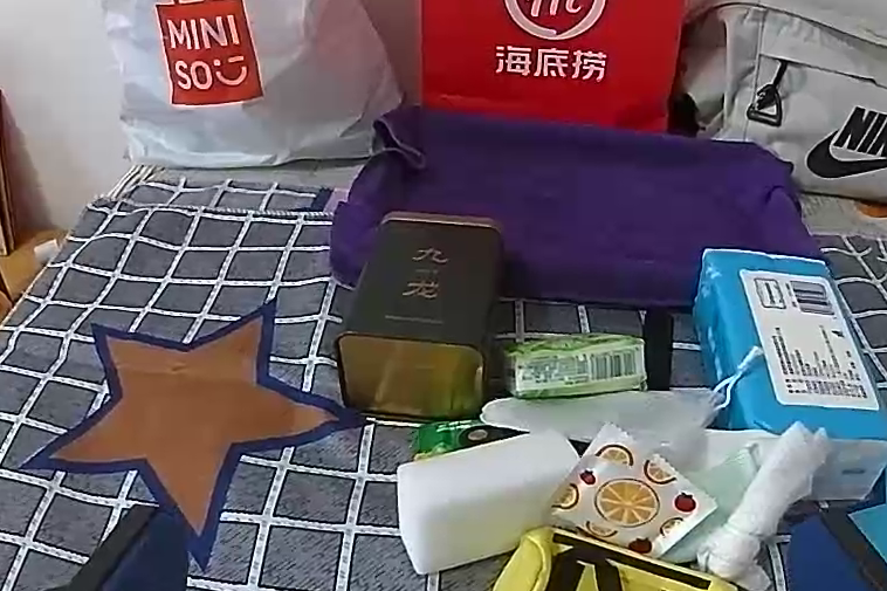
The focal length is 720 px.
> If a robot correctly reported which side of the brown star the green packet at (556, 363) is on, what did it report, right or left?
right
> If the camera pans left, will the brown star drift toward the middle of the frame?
yes
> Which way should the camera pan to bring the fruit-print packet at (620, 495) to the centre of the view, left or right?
right
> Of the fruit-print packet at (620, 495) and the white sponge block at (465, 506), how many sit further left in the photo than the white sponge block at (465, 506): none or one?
none
